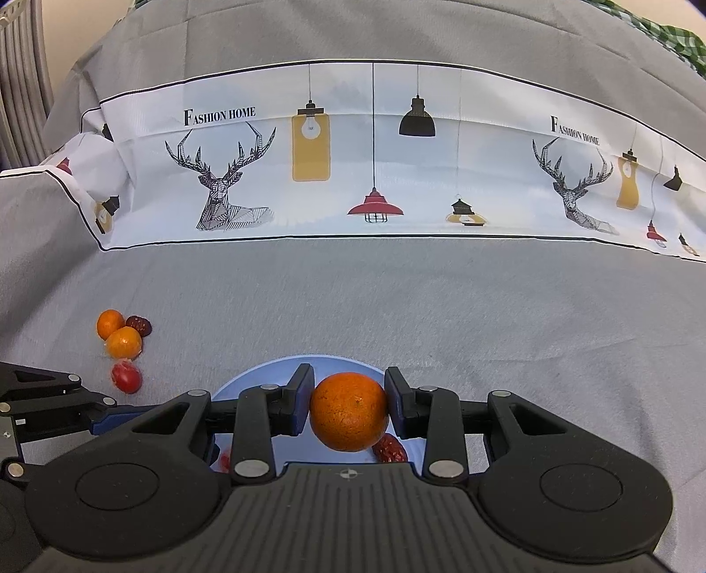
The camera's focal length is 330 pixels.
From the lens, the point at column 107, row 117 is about 41.3 cm away.
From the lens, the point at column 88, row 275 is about 39.4 cm away.
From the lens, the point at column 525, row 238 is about 44.0 cm away.
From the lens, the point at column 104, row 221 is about 43.8 cm away.
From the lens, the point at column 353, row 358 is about 30.7 cm away.
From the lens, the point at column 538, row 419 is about 7.6 cm away.
